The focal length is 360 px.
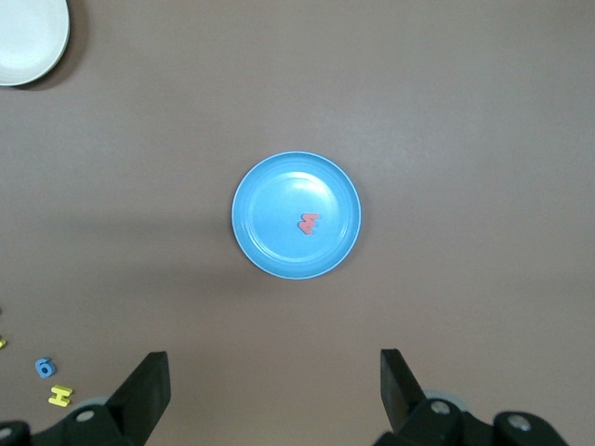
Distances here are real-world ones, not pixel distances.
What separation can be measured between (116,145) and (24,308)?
0.322 m

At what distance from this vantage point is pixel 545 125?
0.550 m

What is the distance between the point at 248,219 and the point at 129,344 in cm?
29.9

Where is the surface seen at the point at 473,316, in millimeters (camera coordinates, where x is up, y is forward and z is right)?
(-152, 590, 288)

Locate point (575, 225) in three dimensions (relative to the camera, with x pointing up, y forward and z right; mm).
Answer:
(-1, 568, 440)

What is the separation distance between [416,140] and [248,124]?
261mm

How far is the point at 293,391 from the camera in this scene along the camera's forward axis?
2.009 ft

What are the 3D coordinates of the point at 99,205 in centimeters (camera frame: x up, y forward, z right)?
(3.0, 57.7, -32.2)

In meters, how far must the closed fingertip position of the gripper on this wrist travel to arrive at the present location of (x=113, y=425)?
0.076

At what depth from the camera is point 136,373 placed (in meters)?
0.130

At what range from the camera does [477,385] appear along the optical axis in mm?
606

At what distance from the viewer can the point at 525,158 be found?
55.7cm

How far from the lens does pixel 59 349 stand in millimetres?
609

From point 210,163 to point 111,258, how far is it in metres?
0.229

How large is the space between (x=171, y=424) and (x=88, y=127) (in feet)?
1.698

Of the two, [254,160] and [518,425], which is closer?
[518,425]

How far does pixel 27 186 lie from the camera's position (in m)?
0.574

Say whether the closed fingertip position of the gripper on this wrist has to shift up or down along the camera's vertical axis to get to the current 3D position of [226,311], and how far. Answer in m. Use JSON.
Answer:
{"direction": "down", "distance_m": 0.085}

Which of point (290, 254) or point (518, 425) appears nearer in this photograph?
point (518, 425)

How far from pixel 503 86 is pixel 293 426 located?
65.3cm

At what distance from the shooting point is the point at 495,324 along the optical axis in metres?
0.592

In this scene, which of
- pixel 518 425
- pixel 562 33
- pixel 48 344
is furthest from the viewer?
pixel 48 344

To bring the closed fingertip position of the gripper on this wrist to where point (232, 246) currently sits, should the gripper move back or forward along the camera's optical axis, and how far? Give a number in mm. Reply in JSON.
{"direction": "forward", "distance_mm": 418}

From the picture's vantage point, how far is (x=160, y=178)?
570 mm

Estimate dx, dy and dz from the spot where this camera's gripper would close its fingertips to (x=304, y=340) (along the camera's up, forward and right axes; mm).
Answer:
(-134, 436, 19)

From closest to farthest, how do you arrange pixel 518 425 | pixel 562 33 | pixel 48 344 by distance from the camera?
pixel 518 425 < pixel 562 33 < pixel 48 344

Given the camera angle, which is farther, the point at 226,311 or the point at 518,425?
the point at 226,311
